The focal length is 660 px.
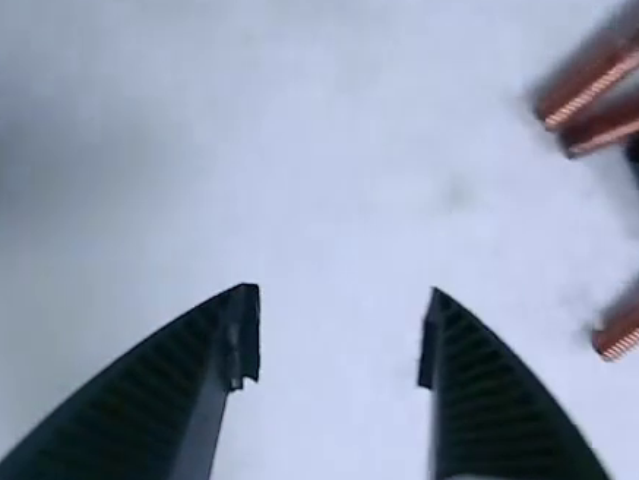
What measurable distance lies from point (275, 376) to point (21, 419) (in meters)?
0.088

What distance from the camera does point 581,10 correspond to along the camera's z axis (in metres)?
0.182

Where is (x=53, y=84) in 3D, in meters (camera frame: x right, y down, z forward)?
(-0.075, -0.044, 0.184)

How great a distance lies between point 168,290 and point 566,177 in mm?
127

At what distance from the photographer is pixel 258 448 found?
0.760 feet

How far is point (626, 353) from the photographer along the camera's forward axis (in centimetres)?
22.2

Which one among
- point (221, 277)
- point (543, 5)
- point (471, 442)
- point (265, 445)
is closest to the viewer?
point (471, 442)

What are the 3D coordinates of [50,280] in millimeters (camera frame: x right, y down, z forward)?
(-84, 13, 206)

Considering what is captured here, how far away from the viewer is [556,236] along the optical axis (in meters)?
0.206

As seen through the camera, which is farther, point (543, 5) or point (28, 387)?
point (28, 387)

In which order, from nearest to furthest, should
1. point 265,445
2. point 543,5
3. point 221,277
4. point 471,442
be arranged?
point 471,442 < point 543,5 < point 221,277 < point 265,445

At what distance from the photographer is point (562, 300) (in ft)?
0.701

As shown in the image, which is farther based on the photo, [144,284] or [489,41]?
[144,284]

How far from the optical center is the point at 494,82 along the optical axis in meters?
0.188

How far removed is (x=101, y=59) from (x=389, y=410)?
0.475ft

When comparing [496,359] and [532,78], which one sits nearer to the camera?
[496,359]

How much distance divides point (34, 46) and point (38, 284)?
0.073 m

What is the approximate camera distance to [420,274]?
8.23 inches

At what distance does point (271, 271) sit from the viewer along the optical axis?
8.16 inches

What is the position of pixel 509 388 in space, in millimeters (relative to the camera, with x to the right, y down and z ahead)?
(29, 23, 103)

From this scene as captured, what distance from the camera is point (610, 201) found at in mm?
202

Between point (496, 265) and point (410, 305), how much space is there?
3.0 cm

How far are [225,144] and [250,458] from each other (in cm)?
11.2
